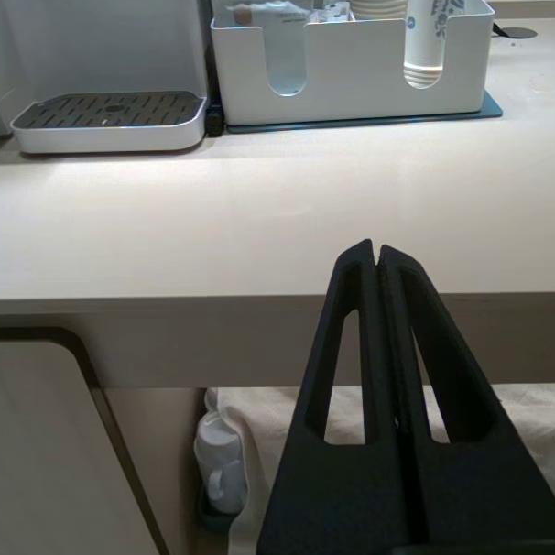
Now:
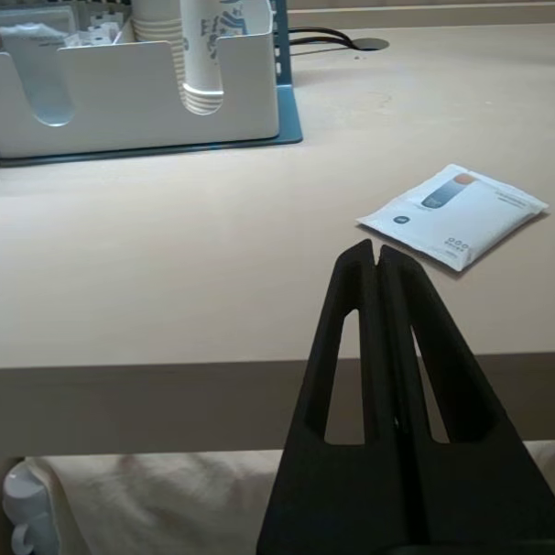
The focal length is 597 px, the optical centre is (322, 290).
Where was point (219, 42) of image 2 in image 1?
[448, 21]
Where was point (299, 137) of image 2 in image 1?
[498, 112]
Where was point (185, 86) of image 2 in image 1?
[405, 62]
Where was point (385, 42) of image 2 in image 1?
[532, 31]
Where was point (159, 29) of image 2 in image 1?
[377, 10]
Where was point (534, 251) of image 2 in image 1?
out of view
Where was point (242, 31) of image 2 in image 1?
[463, 12]
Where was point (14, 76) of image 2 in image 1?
[260, 49]
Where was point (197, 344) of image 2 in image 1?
[502, 278]
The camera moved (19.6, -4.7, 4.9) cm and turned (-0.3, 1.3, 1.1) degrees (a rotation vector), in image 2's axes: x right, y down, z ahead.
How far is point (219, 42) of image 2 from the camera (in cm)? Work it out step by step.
Match in image 1: (448, 21)
Lens distortion: small
Without the rotation = (448, 21) rotated by (0.3, -1.3, -1.1) degrees = (429, 16)
Shift in x = 429 - 219 = 210 px
Pixels from centre = 429 - 322 = 107 px
Depth = (focal length · move right - pixels from centre · move ahead) / shift = (597 · 19.6 - 107 · 4.9) / 210 = (11701.2 - 524.3) / 210 = 11176.9 / 210 = 53.2 cm
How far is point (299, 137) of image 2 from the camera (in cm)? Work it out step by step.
Match in image 1: (498, 112)
Lens distortion: small
Without the rotation = (498, 112) rotated by (0.3, -1.3, -1.1) degrees = (480, 107)
Shift in x = 480 - 299 = 181 px
Pixels from centre = 480 - 322 = 158 px
Depth = (focal length · move right - pixels from centre · move ahead) / shift = (597 · 19.6 - 158 · 4.9) / 181 = (11701.2 - 774.2) / 181 = 10927 / 181 = 60.4 cm
